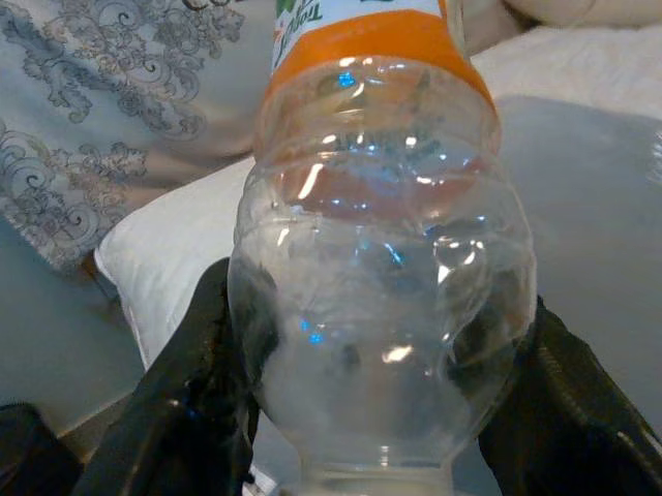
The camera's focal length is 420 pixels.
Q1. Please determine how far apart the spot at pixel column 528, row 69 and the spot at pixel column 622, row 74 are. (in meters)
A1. 0.163 metres.

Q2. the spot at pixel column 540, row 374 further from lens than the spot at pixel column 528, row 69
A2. No.

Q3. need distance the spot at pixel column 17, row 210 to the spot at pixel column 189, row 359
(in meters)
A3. 0.737 metres.

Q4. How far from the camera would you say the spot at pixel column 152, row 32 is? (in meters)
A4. 0.705 metres.

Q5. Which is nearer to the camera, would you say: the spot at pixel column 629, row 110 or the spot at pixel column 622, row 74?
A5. The spot at pixel column 629, row 110.

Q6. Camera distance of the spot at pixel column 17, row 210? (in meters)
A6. 0.635 metres.

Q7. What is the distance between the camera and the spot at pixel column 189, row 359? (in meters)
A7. 0.063 metres.

